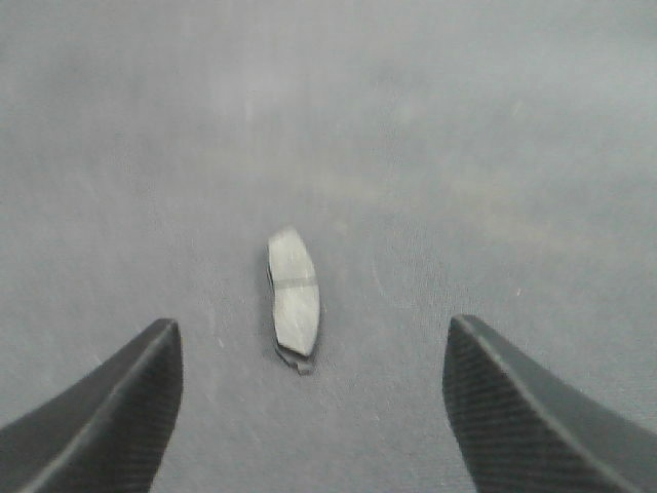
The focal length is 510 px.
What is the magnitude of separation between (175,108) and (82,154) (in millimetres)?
94

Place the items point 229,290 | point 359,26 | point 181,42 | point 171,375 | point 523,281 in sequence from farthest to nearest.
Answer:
point 359,26 > point 181,42 > point 523,281 > point 229,290 > point 171,375

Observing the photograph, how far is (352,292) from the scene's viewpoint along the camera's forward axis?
1.228 ft

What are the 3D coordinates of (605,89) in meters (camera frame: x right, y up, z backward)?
(0.318, 0.148, -0.561)

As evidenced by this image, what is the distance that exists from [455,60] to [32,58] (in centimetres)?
44.2

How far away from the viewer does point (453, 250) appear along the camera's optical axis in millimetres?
406

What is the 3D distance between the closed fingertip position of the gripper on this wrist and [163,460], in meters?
0.223

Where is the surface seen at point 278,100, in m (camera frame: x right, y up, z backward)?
(-0.036, 0.123, -0.502)

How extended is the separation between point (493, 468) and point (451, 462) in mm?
237

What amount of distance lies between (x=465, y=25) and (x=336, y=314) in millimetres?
434

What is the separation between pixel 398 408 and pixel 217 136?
28.1 cm

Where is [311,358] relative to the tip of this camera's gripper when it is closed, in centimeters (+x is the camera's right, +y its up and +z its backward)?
(-0.2, -5.9, -21.7)

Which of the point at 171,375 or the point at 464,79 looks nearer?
the point at 171,375

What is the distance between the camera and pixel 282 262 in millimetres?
371

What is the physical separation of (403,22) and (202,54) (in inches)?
9.63

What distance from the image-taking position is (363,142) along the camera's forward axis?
0.475m

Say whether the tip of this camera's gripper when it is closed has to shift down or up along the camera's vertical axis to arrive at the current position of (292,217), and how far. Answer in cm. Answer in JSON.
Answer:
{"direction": "up", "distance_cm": 3.6}

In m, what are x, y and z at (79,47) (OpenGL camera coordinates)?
(-0.241, 0.182, -0.527)

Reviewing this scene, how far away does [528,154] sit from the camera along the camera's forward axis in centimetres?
48.3

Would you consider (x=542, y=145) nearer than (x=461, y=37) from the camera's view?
Yes

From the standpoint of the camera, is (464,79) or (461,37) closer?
(464,79)

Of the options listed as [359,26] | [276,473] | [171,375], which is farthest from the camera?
[359,26]

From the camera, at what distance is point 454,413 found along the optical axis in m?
0.116

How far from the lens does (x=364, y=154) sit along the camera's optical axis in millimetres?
465

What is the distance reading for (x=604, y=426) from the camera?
7.5cm

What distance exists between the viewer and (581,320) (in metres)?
0.376

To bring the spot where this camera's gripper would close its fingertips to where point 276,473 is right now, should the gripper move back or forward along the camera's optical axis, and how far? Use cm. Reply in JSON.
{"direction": "forward", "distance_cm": 17.6}
